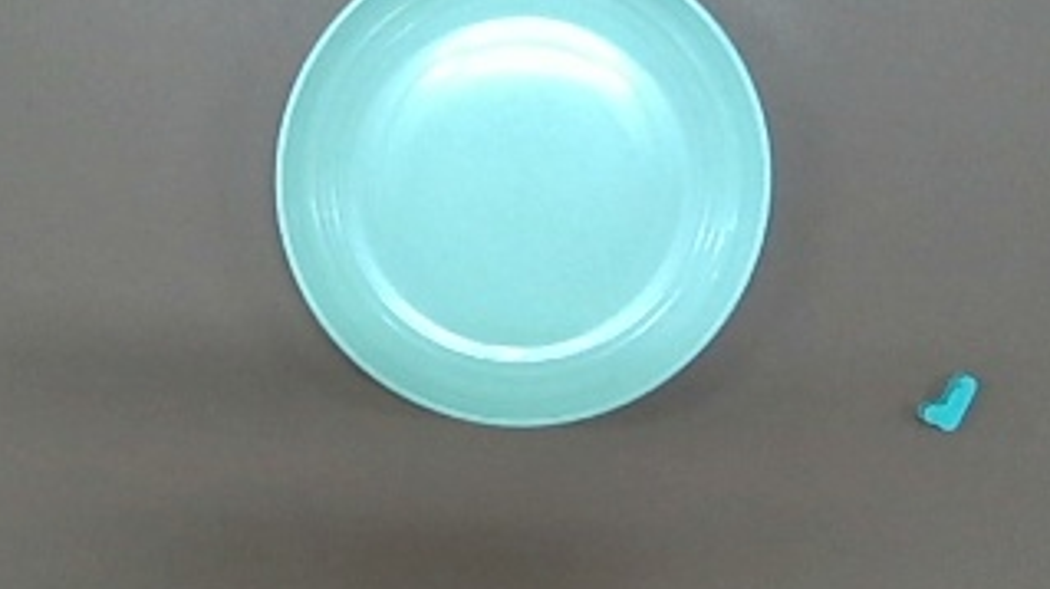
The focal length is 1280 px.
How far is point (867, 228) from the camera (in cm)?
53.6
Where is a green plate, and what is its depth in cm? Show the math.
Pixel: (525, 153)
Opposite edges: (278, 179), (768, 179)
Size in pixels = 768 − 278 = 490 px
Physical size ≈ 19.7 cm
Distance from the camera = focal length × physical size / size in pixels = 1280 × 19.7 / 490 = 51.5 cm
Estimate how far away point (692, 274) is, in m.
0.526
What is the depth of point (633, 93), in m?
0.522
